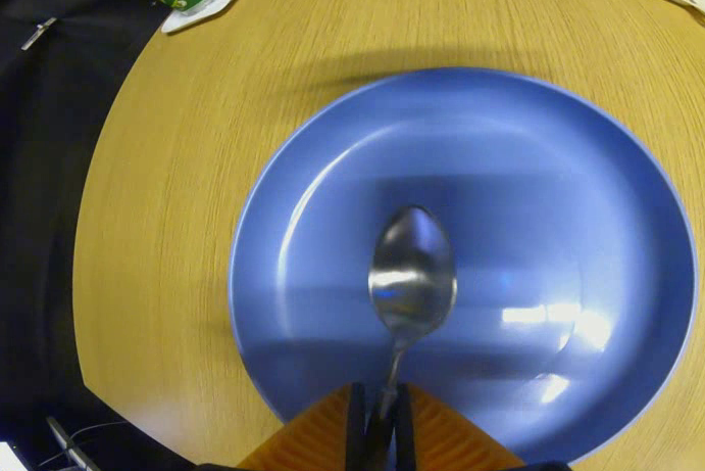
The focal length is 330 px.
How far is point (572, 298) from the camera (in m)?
0.129
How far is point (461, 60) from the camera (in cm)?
15.6
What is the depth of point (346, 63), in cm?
17.9
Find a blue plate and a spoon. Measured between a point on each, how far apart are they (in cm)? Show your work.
Blue plate: at (477, 143), depth ~ 14.3 cm
Spoon: at (413, 269), depth ~ 13.8 cm
Difference across the image ~ 7.4 cm
Depth difference = 14.3 - 13.8 = 0.5 cm
Distance = sqrt(difference across the image**2 + depth difference**2) = sqrt(7.4**2 + 0.5**2) = 7.4 cm
